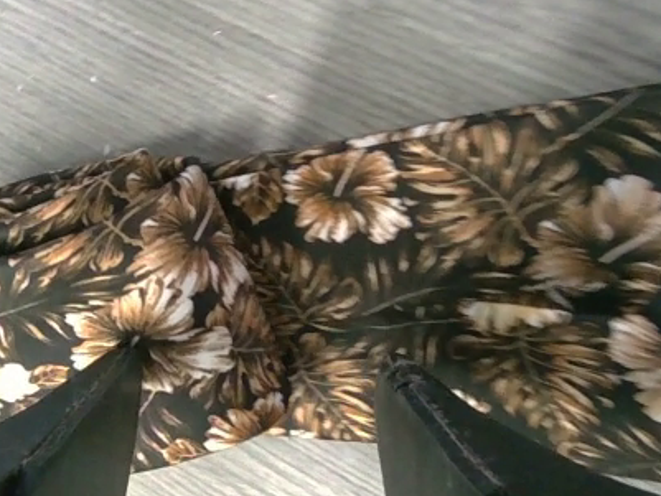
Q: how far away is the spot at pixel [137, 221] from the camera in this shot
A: 5.2 inches.
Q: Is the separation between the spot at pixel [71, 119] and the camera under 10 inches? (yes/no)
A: Yes.
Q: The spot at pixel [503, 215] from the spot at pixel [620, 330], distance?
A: 1.2 inches.
